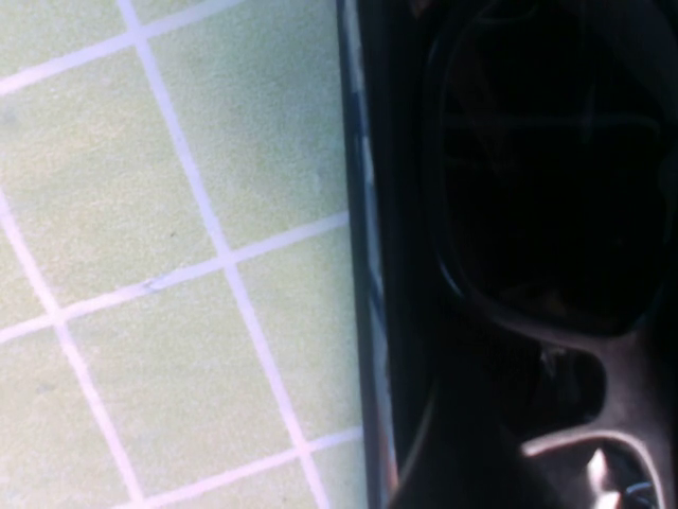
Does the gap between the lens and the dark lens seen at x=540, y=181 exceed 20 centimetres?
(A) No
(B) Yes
A
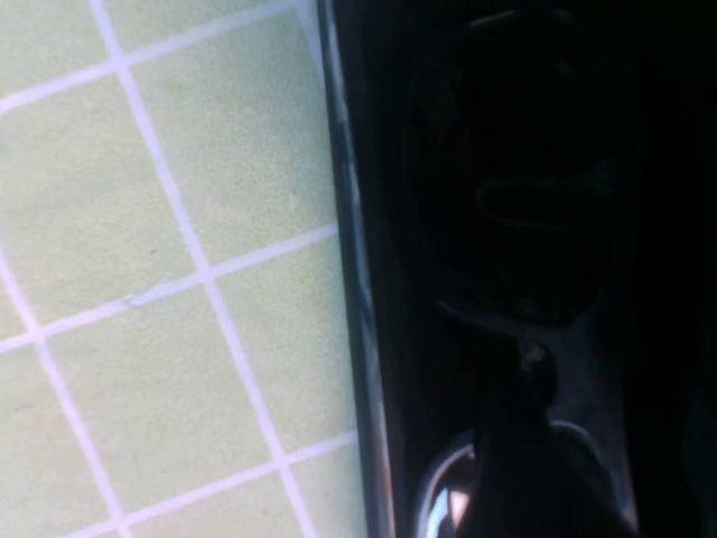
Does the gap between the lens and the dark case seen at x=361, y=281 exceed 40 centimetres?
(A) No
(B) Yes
A
